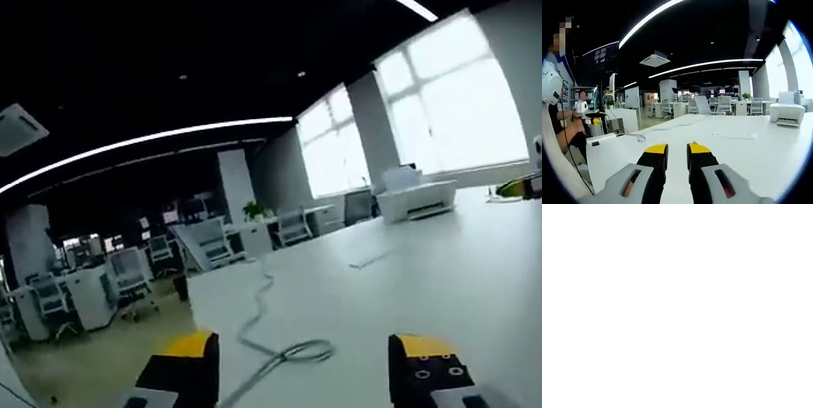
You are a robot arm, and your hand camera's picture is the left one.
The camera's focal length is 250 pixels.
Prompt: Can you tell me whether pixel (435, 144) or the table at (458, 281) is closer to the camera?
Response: the table at (458, 281)

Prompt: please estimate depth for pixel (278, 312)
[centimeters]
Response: 48.0 centimeters

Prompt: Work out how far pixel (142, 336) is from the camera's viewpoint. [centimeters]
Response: 206.6 centimeters

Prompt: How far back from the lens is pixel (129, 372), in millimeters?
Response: 1393 millimeters

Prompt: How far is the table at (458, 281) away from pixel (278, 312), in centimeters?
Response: 37.6 centimeters

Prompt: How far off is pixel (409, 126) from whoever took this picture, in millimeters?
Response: 2706 millimeters

